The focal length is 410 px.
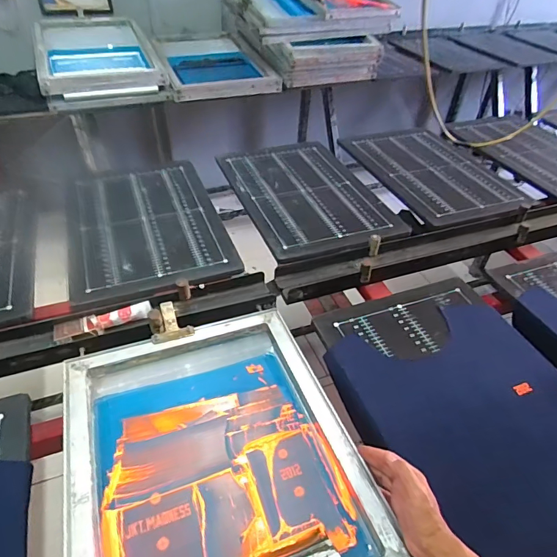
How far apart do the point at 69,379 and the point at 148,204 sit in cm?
58.4

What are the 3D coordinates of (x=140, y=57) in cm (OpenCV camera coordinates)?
(-55.6, -87.7, 168.7)

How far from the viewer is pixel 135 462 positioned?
61.4cm

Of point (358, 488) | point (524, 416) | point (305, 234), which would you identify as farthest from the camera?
point (305, 234)

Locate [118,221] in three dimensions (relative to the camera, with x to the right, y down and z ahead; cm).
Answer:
(-41.7, -14.4, 106.8)

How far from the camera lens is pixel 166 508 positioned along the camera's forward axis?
1.853ft

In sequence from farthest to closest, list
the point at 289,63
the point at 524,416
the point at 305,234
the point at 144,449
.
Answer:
the point at 289,63 > the point at 305,234 > the point at 524,416 > the point at 144,449

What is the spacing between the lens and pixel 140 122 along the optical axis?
226.5cm

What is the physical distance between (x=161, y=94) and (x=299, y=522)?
1.564 m

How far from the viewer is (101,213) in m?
1.085

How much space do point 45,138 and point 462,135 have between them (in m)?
1.790

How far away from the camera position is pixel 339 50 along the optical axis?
68.54 inches

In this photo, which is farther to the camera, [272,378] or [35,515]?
[272,378]

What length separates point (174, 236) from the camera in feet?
3.422

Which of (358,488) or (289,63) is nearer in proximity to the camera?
(358,488)

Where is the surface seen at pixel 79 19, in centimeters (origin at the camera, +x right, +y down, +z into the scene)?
(-90.4, -116.5, 191.5)

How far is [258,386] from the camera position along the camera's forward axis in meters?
0.735

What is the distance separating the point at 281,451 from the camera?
2.064ft

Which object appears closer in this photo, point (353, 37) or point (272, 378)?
point (272, 378)

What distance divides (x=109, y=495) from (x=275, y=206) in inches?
32.07

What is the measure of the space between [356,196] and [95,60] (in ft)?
3.904

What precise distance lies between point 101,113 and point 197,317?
1.695m

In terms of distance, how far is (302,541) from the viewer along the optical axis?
0.521m
